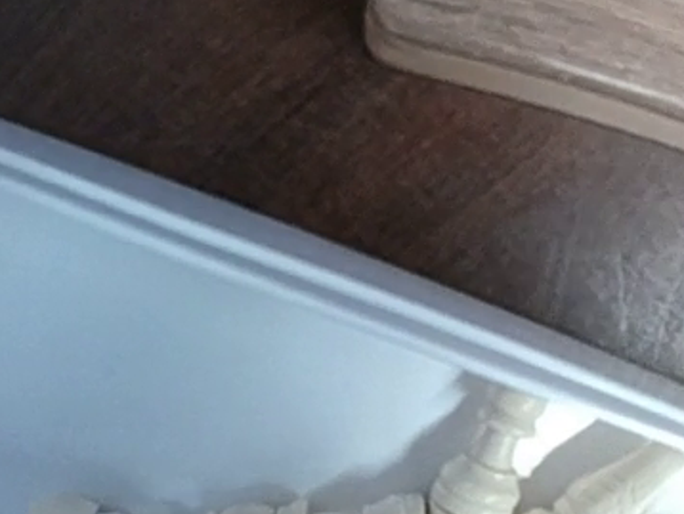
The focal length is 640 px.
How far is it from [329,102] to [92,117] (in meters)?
0.046

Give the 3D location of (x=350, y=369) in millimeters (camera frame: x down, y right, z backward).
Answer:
(21, 2, -118)

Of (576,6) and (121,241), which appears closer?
(576,6)

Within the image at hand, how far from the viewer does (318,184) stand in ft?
0.391

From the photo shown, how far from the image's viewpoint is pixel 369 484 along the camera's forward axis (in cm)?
12.1

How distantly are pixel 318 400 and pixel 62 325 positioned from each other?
5.3cm

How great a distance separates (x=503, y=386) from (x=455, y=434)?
0.044ft

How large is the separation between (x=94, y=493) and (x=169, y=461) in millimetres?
20

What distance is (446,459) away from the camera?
120 millimetres

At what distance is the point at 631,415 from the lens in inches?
3.28

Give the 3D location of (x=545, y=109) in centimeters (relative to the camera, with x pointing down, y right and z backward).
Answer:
(-2.8, 3.9, -11.8)

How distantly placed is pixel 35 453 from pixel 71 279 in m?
0.039

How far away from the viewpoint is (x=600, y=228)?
120 mm

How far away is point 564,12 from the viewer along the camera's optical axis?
0.092 metres

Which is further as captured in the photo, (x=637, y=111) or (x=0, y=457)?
(x=0, y=457)

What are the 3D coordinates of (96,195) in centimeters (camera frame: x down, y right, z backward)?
(-0.8, -3.2, -7.9)

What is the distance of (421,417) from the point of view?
11.9 centimetres

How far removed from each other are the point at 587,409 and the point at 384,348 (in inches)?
1.70

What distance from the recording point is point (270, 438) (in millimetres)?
120

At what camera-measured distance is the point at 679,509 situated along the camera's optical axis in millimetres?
120
